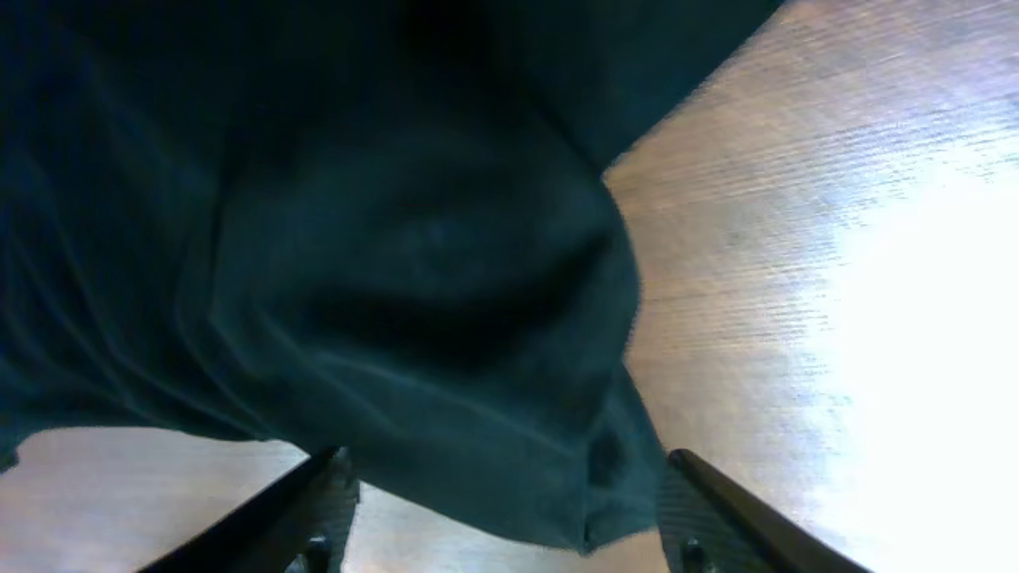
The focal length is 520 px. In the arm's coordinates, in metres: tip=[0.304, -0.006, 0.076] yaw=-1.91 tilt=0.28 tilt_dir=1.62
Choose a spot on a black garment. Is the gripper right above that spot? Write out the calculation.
Black garment: pixel (316, 263)
Where the gripper would land: (571, 273)
Offset right in the image ~ -0.088 m
Offset up in the image ~ -0.007 m
Image right, in the arm's axes = (cos(yaw), sin(yaw)) = (cos(-1.91), sin(-1.91)) = (-0.333, -0.943)
Image up, in the arm's axes = (-sin(yaw), cos(yaw)) = (0.943, -0.333)
Move = offset right * image right + offset up * image up = -0.088 * (-0.333, -0.943) + (-0.007) * (0.943, -0.333) = (0.023, 0.085) m
New position = tip + move = (0.304, -0.006) + (0.023, 0.085) = (0.327, 0.079) m
Distance to move = sqrt(0.023**2 + 0.085**2) = 0.088 m
Lined up (within 0.02 m)? 0.088 >= 0.02, so no
